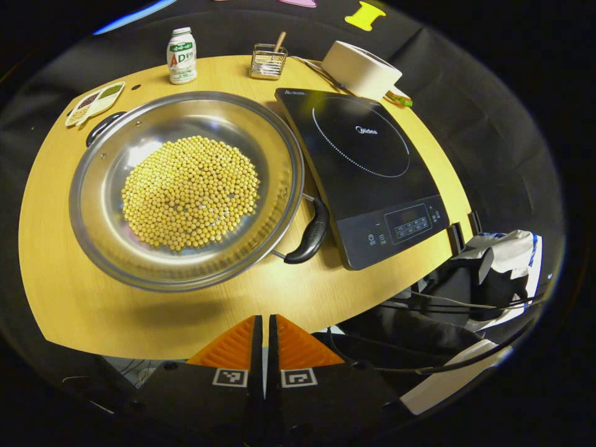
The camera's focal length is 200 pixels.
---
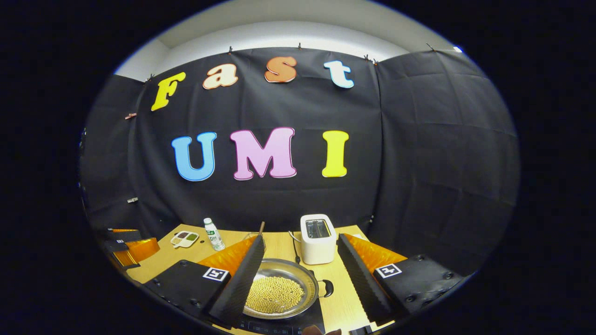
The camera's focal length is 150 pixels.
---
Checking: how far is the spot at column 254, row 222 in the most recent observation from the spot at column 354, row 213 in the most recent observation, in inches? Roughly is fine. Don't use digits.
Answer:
twenty-seven inches
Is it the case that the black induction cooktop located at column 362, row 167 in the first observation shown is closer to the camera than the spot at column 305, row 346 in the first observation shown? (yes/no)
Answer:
no
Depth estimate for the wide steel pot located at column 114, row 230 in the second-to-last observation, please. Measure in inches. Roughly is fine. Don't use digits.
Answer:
seven inches
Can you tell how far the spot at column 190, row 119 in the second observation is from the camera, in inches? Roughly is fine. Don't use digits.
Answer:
twenty-nine inches
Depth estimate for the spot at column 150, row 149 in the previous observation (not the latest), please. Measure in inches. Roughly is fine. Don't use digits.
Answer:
eight inches
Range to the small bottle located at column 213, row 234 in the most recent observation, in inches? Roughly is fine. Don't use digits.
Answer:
twenty-one inches
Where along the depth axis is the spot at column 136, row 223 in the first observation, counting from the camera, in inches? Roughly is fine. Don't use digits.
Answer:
seven inches
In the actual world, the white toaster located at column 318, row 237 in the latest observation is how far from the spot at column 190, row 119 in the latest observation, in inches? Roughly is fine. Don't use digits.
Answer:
forty-one inches
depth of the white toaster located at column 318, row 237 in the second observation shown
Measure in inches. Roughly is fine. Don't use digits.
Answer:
nineteen inches
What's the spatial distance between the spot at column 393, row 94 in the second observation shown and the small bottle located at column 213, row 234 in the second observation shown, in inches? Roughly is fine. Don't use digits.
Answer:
fifty-seven inches
